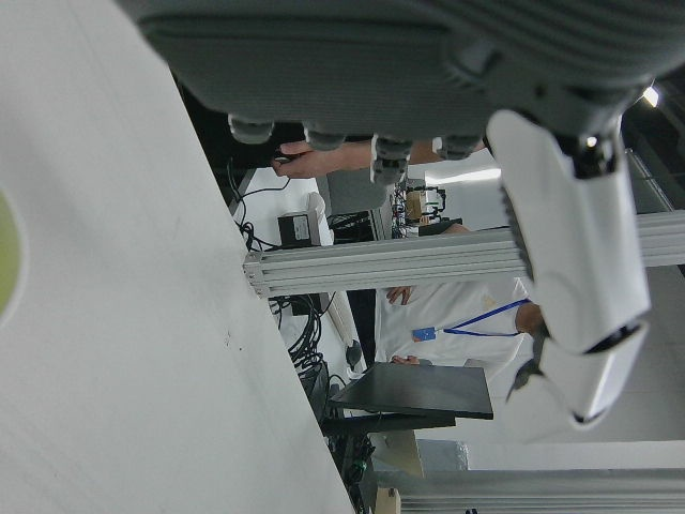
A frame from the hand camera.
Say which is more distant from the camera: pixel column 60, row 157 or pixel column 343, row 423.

Pixel column 343, row 423

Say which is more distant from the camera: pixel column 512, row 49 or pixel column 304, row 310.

Pixel column 304, row 310

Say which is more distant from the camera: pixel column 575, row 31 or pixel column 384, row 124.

Pixel column 384, row 124

